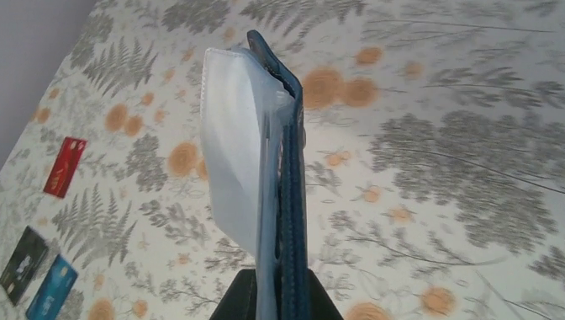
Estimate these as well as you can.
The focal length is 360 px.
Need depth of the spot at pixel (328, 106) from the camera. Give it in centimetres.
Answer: Close to 35.0 cm.
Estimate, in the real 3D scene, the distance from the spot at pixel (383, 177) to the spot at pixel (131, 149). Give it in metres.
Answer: Around 0.313 m.
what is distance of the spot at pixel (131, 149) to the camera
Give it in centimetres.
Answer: Somewhere near 45.1 cm.
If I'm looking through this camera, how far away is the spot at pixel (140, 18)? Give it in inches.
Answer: Roughly 20.9 in.
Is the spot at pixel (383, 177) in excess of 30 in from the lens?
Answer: No
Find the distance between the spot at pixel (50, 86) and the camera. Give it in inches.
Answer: About 22.9 in from the camera.
